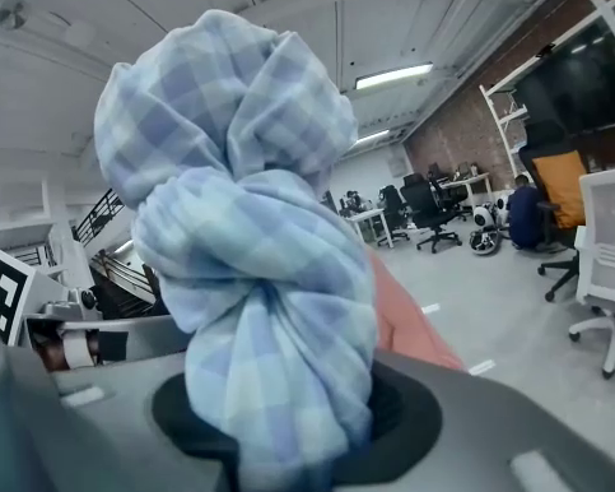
Q1. Quick check: how far is the spot at <159, 349> from the fabric at <247, 253> (cm)?
A1. 9.4

Q2. The fabric at <247, 253> — depth (cm)?
A2. 6.5

Q3. farther from camera: the spot at <224, 288> or the spot at <455, 237>?
A3. spot at <455, 237>

Q4. Please tell me the depth of the spot at <187, 247> as seen from the camera. Report lengths in cm.
A4. 6.4

Q5. From where this photo was taken, how far away is the spot at <159, 349> (cm)?
A5. 9.0

